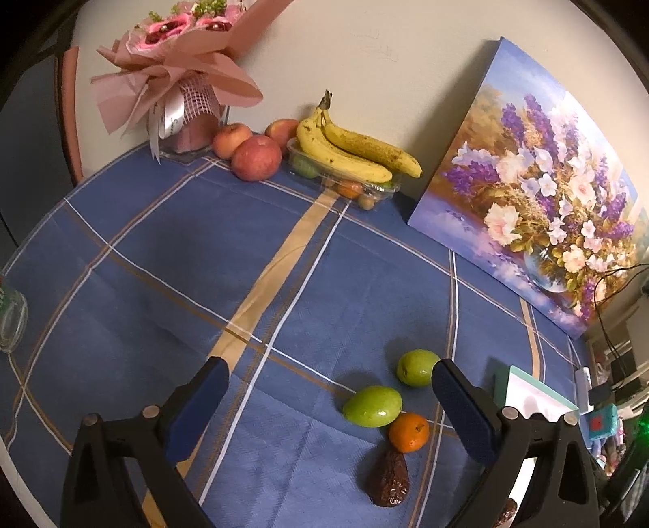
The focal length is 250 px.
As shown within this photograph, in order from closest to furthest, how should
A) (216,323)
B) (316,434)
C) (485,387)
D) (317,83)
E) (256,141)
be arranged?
(316,434), (216,323), (485,387), (256,141), (317,83)

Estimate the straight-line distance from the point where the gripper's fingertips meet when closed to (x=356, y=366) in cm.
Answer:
11.4

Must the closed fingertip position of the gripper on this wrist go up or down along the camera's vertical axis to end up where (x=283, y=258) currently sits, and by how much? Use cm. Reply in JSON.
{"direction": "up", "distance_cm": 6.5}

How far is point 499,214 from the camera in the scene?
33.1cm

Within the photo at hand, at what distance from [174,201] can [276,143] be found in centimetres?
17.5

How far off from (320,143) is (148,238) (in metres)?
0.27

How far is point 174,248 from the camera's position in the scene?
24.2 centimetres

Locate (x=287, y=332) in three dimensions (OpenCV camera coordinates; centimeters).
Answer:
(-3.8, 4.5, 23.1)

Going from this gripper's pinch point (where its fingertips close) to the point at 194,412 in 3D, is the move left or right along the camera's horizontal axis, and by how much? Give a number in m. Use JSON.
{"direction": "left", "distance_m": 0.046}

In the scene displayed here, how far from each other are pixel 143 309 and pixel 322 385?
189mm

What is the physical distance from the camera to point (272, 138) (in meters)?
0.36

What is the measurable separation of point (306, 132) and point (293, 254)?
0.20m

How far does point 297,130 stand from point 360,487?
1.502 feet

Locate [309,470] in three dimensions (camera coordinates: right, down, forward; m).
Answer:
(-0.016, 0.154, 0.165)

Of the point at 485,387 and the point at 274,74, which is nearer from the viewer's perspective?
the point at 485,387

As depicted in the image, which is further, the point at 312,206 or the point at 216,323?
the point at 312,206

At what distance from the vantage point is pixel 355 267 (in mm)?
302

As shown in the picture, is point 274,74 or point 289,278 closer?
point 289,278

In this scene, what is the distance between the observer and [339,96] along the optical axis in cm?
34.6

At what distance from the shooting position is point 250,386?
0.632ft

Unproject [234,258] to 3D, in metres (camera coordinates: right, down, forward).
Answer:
(-0.103, -0.029, 0.259)

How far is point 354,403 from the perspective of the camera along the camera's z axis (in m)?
0.19

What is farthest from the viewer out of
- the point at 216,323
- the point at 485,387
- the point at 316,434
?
the point at 485,387

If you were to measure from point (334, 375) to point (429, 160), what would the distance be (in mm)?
401

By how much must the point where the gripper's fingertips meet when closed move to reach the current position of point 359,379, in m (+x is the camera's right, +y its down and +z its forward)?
(0.030, 0.055, 0.094)

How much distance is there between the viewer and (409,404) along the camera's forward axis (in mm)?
223

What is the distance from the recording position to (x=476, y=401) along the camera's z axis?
0.232ft
